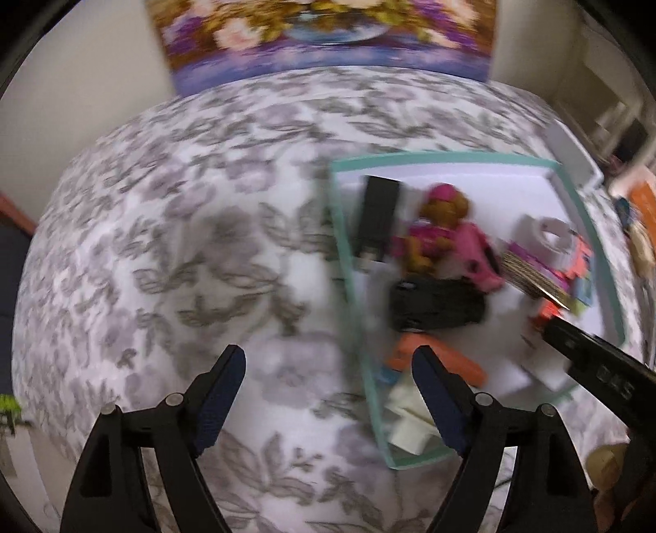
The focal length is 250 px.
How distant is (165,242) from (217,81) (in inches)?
13.38

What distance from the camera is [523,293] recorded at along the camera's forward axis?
16.7cm

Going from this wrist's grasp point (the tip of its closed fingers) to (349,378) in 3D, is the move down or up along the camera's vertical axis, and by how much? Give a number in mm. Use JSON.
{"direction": "down", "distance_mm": 33}

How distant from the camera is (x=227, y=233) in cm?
21.2

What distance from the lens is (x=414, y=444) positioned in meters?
0.123

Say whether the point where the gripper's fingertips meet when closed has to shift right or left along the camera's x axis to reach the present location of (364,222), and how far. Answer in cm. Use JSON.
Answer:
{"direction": "right", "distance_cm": 2.5}

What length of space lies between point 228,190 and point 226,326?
136 mm

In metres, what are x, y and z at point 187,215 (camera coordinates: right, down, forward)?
(-0.143, -0.069, 0.225)

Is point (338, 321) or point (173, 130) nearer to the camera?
point (338, 321)

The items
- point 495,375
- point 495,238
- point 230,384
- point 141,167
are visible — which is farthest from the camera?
point 141,167

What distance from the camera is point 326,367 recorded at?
6.68 inches

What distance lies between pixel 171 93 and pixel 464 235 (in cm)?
60.1

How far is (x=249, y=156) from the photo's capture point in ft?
0.790

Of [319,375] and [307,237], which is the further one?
[307,237]

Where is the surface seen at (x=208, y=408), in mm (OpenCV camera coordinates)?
(-41, 44, 72)

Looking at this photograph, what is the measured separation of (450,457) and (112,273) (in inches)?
14.87

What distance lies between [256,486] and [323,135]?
336 mm

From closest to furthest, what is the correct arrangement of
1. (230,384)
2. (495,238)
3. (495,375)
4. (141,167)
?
(230,384) < (495,375) < (495,238) < (141,167)

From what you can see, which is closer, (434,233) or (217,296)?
(434,233)

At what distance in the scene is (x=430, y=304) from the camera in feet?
0.492

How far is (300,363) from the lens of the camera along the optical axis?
0.172 meters

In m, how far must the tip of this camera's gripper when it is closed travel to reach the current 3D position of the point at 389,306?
0.049

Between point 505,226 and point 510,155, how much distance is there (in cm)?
8.2

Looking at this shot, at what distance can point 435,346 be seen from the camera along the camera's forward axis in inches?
5.73

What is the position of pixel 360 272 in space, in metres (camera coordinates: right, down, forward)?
(0.025, -0.007, 0.187)

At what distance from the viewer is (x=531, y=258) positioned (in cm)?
16.6

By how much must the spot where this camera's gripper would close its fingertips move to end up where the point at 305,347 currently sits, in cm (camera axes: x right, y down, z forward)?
(-1.5, 1.2, 4.5)
